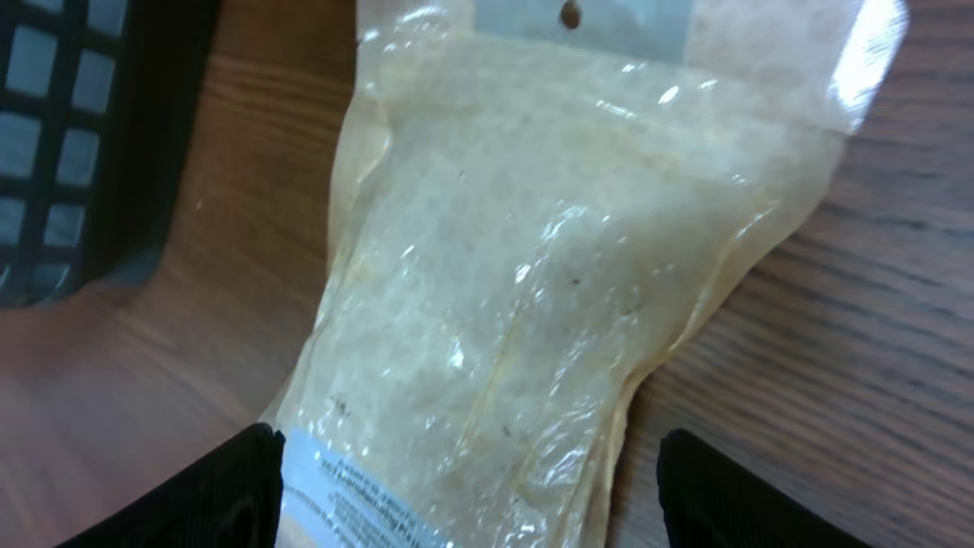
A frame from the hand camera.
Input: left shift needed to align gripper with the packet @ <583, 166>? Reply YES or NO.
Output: NO
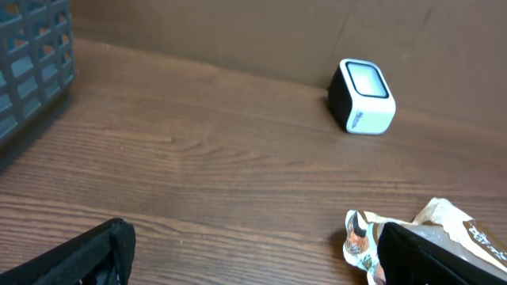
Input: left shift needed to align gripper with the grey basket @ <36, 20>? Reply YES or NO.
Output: YES
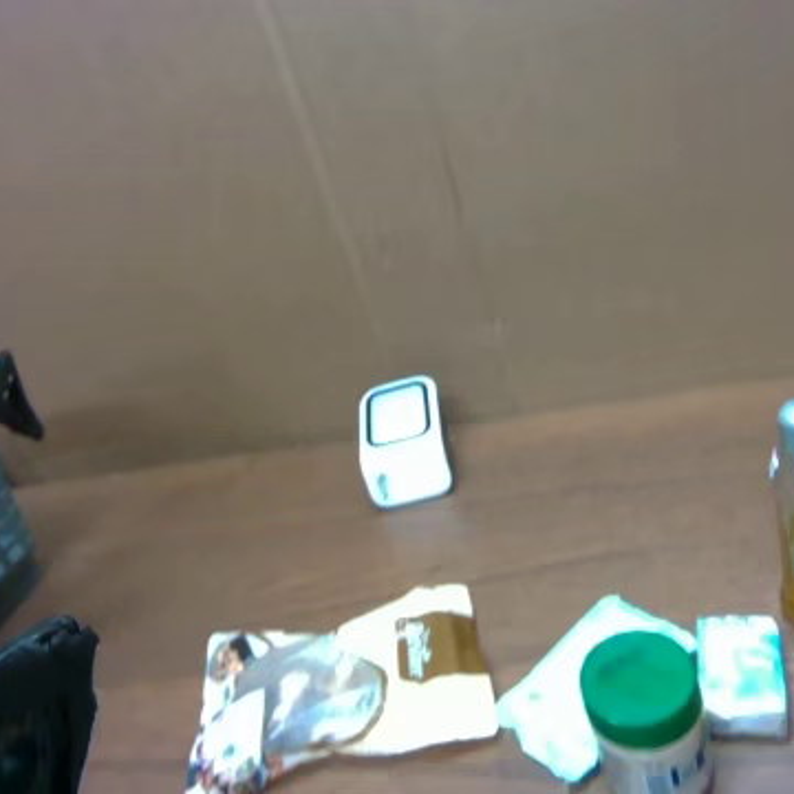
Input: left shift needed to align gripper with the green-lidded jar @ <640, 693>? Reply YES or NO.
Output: NO
